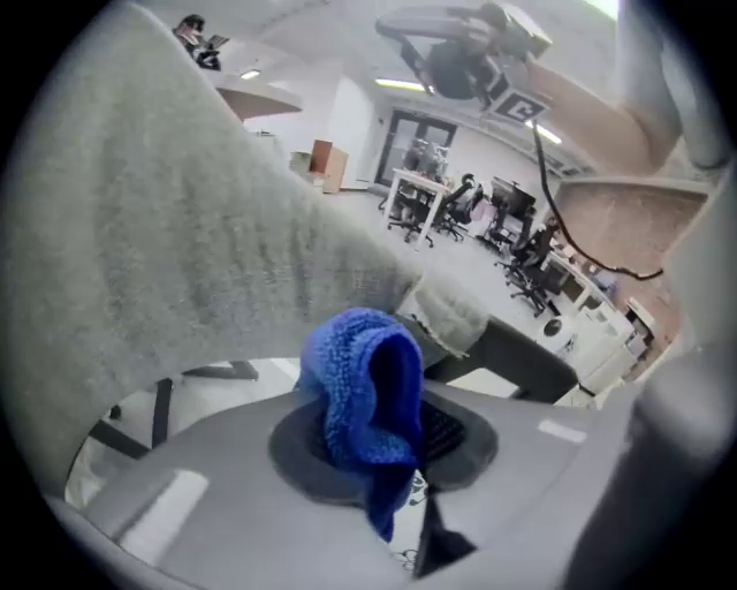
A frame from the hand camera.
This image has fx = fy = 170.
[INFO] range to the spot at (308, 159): 274.5cm
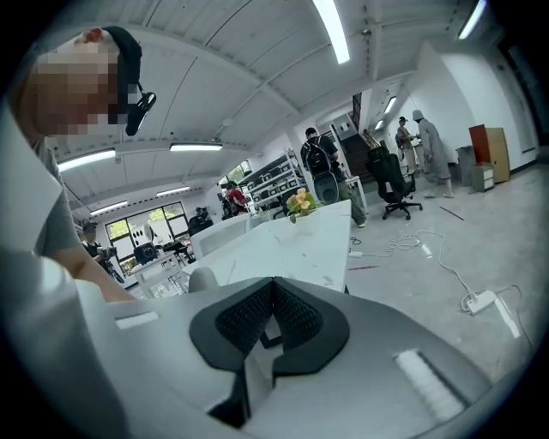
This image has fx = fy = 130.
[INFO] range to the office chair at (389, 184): 147.8cm
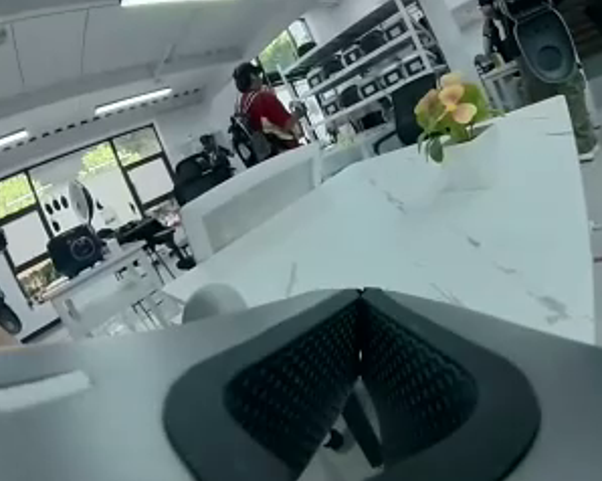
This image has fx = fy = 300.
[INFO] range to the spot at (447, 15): 230.5cm
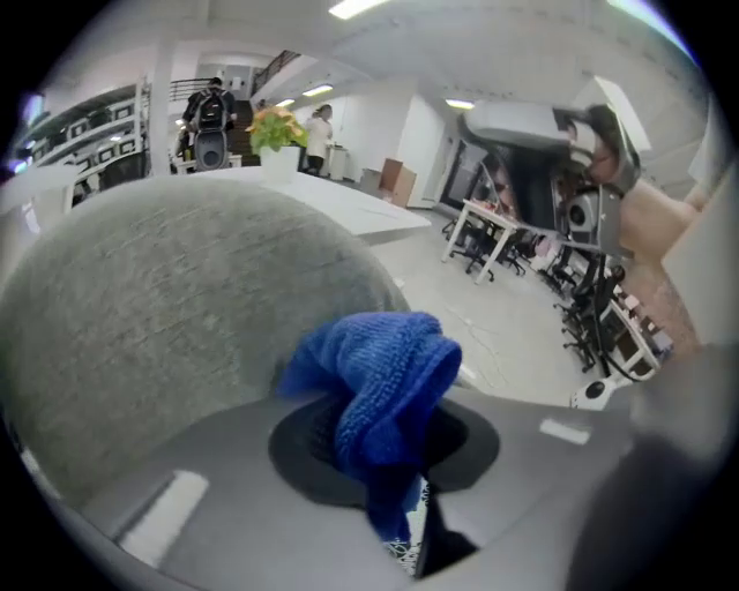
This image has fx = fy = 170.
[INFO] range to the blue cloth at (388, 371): 7.2cm
